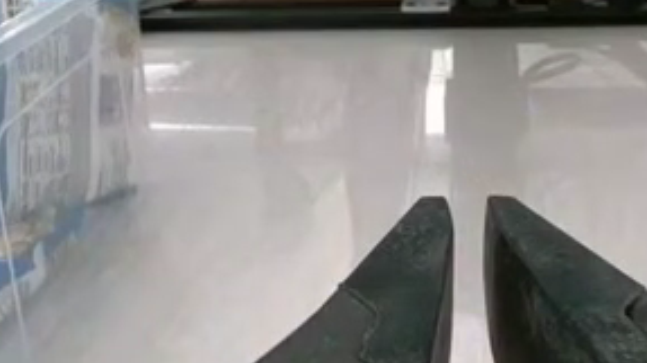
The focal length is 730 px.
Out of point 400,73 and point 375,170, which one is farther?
point 400,73

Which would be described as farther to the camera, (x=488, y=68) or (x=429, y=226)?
(x=488, y=68)

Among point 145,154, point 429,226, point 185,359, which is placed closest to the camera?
point 429,226

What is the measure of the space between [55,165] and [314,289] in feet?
0.49

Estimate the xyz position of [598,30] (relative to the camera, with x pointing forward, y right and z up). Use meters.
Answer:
(0.693, 0.273, 0.150)

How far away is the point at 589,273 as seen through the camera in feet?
0.26

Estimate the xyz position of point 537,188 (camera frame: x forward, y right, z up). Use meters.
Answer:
(0.442, 0.132, -0.004)

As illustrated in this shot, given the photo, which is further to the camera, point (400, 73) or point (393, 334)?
point (400, 73)

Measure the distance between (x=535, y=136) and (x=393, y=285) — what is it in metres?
0.45

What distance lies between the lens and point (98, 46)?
40.9cm

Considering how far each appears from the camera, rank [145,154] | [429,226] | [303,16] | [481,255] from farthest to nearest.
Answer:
[303,16]
[145,154]
[481,255]
[429,226]

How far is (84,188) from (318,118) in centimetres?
19.4

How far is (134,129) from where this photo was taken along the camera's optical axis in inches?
18.58

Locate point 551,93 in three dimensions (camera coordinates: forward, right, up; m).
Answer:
(0.565, 0.182, 0.070)

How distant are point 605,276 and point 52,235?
1.206 ft

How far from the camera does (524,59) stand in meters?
0.64

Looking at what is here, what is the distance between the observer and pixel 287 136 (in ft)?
1.77

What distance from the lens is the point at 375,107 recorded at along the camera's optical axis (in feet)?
1.88

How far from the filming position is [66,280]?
1.342ft

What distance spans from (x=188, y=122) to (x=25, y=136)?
22.3 centimetres

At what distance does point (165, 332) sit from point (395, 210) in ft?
0.49

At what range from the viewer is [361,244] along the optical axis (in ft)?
1.34

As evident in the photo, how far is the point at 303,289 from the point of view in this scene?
1.249 ft
